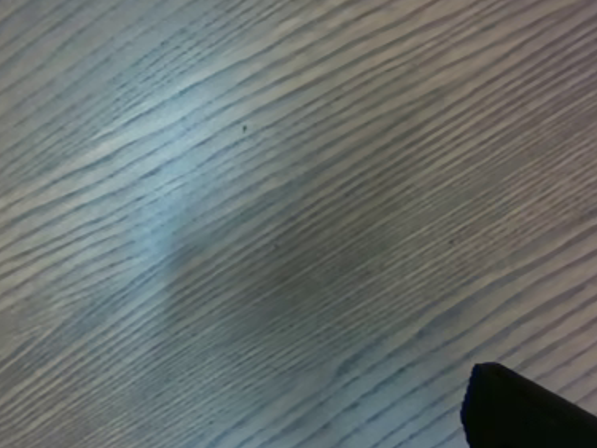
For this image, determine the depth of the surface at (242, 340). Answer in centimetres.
Estimated at 27.0 cm.
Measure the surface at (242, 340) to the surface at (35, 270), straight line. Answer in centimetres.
That's roughly 11.5 cm.
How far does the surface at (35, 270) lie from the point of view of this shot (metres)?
I'd estimate 0.254 m.
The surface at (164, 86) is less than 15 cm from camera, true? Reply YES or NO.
NO
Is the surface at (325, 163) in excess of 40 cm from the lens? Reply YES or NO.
NO
